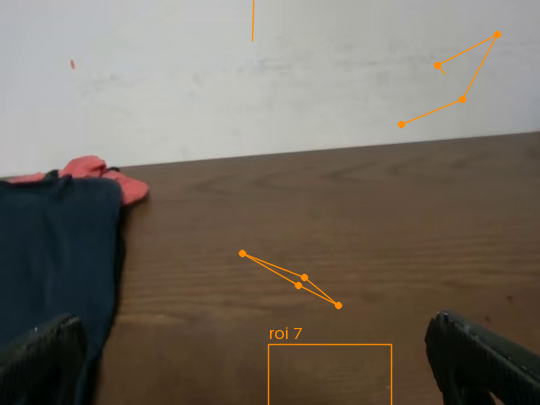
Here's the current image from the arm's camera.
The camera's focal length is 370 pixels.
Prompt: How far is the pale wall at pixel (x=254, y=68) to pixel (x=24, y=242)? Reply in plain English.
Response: The distance of the pale wall at pixel (x=254, y=68) from pixel (x=24, y=242) is about 0.384m.

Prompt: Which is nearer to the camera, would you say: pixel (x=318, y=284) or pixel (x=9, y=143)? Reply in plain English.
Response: Between pixel (x=318, y=284) and pixel (x=9, y=143), the one that comes first in depth is pixel (x=318, y=284).

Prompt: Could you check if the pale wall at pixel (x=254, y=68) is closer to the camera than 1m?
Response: Yep.

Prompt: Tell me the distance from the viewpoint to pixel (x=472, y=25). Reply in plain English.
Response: The range from the camera to pixel (x=472, y=25) is 0.572m.

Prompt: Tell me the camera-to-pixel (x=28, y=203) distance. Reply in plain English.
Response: From the viewpoint of this photo, pixel (x=28, y=203) is 0.408m away.

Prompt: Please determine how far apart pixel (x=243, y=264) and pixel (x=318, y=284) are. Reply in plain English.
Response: The 3D distance between pixel (x=243, y=264) and pixel (x=318, y=284) comes to 0.079m.

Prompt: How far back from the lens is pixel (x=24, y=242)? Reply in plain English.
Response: Relative to the camera, pixel (x=24, y=242) sits at a depth of 0.362m.

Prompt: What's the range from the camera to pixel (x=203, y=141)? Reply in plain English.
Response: The z-distance from the camera to pixel (x=203, y=141) is 0.594m.

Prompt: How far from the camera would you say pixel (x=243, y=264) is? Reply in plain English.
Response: From the lens, pixel (x=243, y=264) is about 0.378m away.

